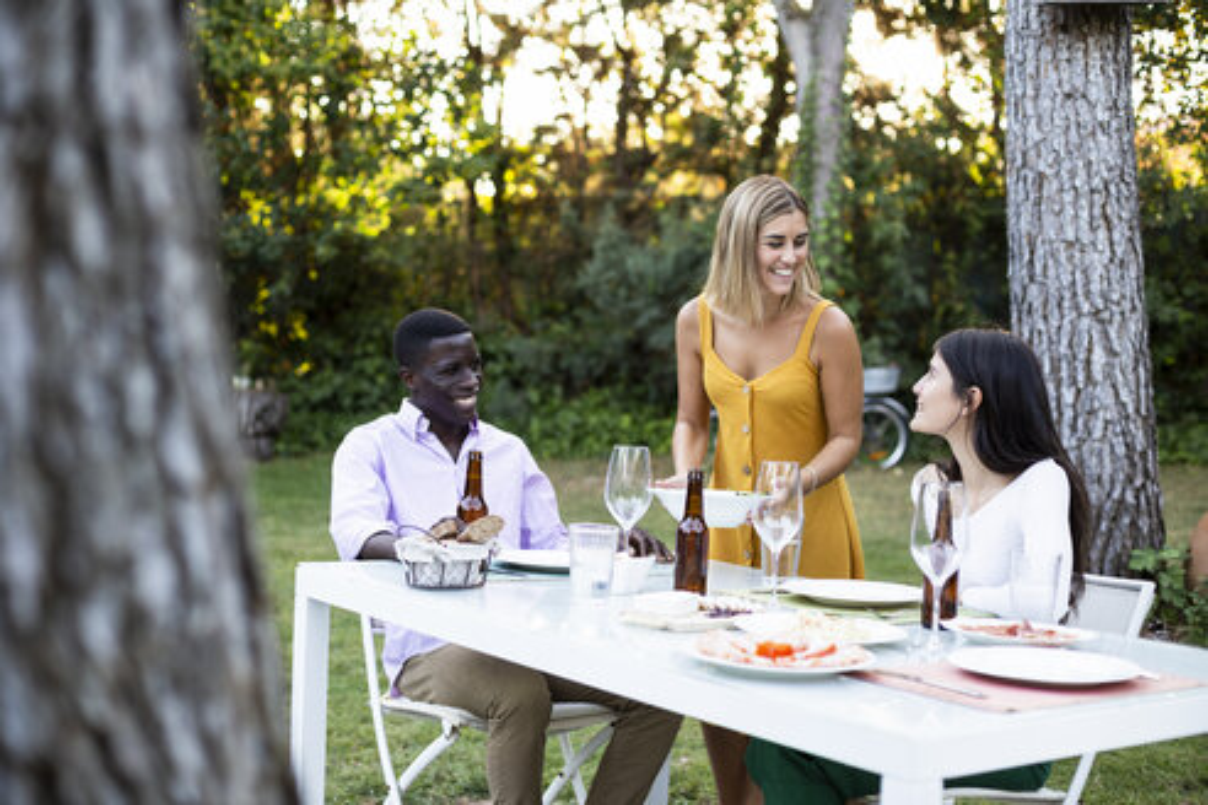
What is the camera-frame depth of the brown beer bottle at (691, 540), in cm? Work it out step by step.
Opposite edges: (695, 469), (690, 592)
Actual size across the view: about 23.6 cm
Size in pixels = sqrt((695 - 690)^2 + (592 - 469)^2) = 123 px
Focal length: about 1390 px
Distance = focal length * actual size / size in pixels = 1390 * 23.6 / 123 = 266.7 cm
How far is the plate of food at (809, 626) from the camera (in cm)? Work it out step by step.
Opposite edges: (737, 617), (906, 636)
Actual size across the view: about 27.0 cm
Size in pixels = sqrt((906 - 737)^2 + (636 - 617)^2) = 170 px
Distance = focal length * actual size / size in pixels = 1390 * 27.0 / 170 = 220.8 cm
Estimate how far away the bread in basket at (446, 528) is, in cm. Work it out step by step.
Opposite edges: (428, 529), (467, 527)
Actual size across the view: about 7.9 cm
Size in pixels = sqrt((467 - 428)^2 + (529 - 527)^2) = 39 px
Distance = focal length * actual size / size in pixels = 1390 * 7.9 / 39 = 281.6 cm
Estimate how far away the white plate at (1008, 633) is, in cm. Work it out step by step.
Opposite edges: (945, 629), (1092, 635)
Actual size across the view: about 23.8 cm
Size in pixels = sqrt((1092 - 945)^2 + (635 - 629)^2) = 147 px
Distance = focal length * actual size / size in pixels = 1390 * 23.8 / 147 = 225.0 cm
